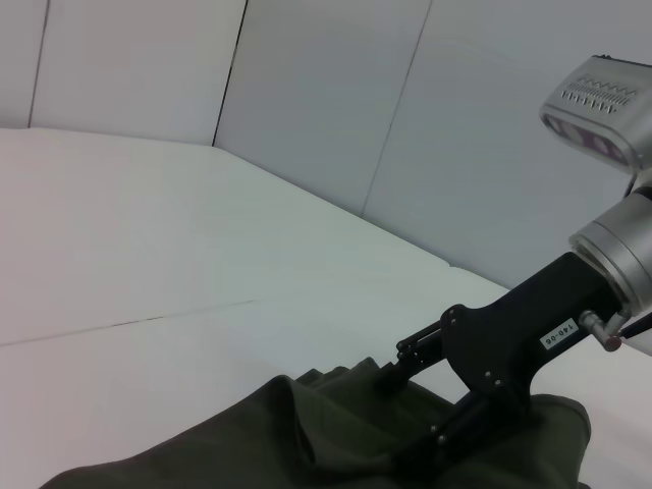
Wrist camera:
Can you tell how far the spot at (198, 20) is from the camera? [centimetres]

I'd say 114.1 centimetres.

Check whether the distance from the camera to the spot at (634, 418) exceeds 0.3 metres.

Yes.

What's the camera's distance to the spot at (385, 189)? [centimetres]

Somewhere near 106.5 centimetres.

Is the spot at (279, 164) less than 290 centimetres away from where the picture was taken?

Yes.

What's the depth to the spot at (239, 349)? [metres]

The camera is 0.513 metres from the spot at (239, 349).

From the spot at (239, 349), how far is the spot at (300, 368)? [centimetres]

Close to 5.2 centimetres.

